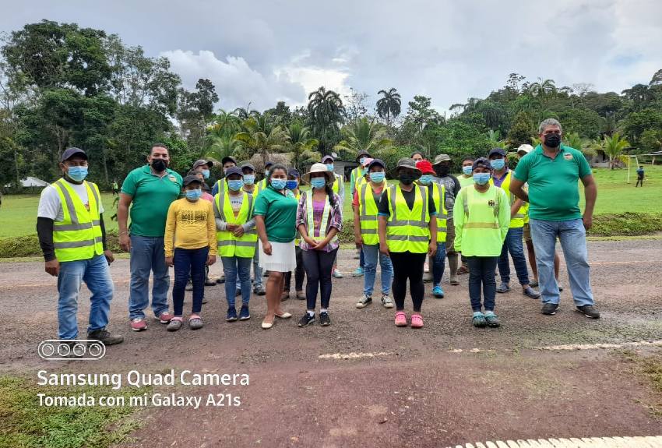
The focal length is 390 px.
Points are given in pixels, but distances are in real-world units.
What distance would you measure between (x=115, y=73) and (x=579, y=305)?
155ft

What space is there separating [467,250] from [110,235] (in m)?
11.1

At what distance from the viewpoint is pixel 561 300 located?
5188 mm

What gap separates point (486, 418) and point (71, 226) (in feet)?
13.7

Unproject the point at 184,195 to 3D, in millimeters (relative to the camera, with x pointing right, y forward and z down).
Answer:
(-1965, 5188, -386)

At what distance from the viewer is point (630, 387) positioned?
2963mm

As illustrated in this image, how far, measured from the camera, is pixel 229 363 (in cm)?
362

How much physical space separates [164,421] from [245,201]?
9.57ft

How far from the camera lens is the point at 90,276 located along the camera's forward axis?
420 centimetres

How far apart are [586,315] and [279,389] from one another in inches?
145

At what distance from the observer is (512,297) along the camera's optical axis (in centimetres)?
544

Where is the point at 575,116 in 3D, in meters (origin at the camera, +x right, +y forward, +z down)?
(31.32, 49.72, -13.79)

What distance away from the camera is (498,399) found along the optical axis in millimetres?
2877

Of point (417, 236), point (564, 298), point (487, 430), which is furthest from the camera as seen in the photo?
point (564, 298)

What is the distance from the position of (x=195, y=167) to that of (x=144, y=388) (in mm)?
3718

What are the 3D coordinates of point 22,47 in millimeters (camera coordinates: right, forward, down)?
(-32146, 40344, -18323)

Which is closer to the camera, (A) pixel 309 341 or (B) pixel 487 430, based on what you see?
(B) pixel 487 430

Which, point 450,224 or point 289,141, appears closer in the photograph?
point 450,224

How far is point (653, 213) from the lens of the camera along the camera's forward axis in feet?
42.8

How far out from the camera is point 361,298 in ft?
17.7

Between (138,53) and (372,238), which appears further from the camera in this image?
(138,53)

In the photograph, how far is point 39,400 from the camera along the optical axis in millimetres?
3027

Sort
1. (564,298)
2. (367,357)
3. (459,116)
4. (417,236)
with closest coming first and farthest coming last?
(367,357) < (417,236) < (564,298) < (459,116)
